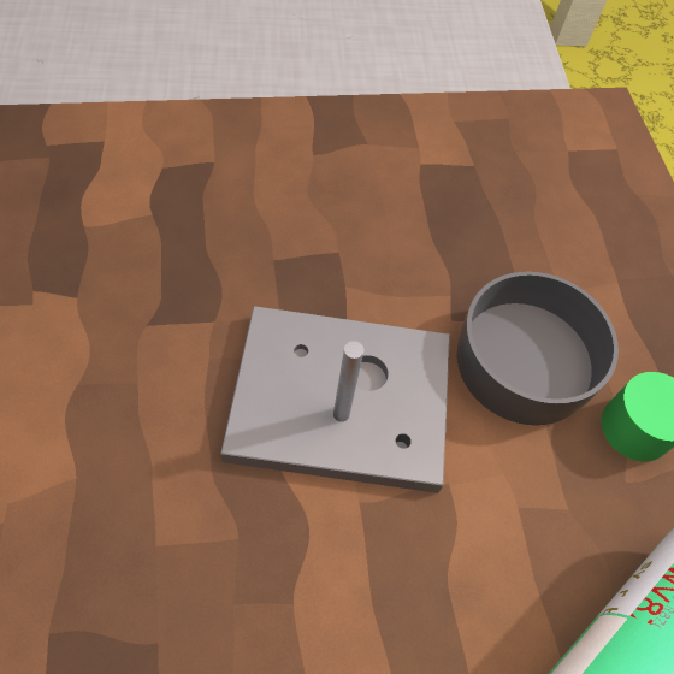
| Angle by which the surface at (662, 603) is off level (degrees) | 49° |
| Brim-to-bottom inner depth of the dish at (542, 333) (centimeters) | 2 cm |
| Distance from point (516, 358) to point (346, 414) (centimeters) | 9 cm |
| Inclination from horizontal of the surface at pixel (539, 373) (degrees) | 0° |
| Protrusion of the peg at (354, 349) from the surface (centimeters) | 6 cm |
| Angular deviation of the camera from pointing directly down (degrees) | 31° |
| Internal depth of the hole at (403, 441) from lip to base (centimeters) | 1 cm |
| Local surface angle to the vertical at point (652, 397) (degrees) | 90° |
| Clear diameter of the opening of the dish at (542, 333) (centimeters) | 7 cm |
